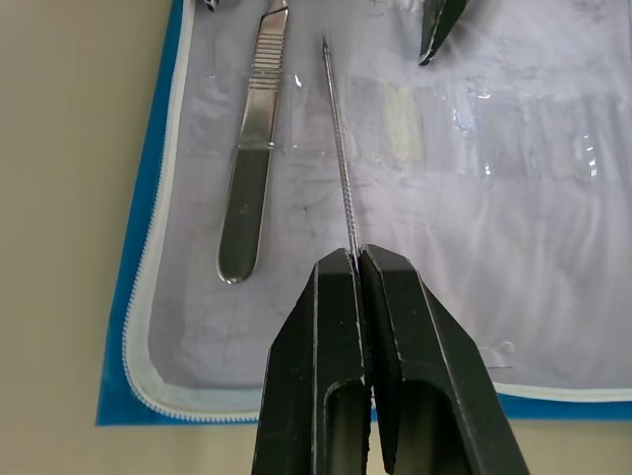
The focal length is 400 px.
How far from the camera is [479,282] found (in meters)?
0.122

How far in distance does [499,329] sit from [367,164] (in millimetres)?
64

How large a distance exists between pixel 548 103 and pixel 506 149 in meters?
0.028

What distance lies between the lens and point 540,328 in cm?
12.1

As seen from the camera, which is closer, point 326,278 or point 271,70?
point 326,278

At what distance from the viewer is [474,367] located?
61 mm

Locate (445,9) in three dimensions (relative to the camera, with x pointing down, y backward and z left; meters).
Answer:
(-0.078, -0.134, -0.044)

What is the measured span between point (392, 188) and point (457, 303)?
1.58 inches

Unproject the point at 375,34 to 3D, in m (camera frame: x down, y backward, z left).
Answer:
(-0.071, -0.138, -0.021)

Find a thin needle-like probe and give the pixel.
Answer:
(339, 157)

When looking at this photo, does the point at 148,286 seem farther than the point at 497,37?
No

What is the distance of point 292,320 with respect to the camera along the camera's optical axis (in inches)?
2.77

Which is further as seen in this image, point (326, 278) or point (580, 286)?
point (580, 286)

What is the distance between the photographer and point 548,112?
0.467 ft

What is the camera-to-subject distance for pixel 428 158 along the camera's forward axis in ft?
0.425

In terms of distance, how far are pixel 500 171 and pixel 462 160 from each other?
0.045ft

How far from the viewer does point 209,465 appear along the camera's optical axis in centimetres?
10.5

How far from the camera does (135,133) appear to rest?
0.124m
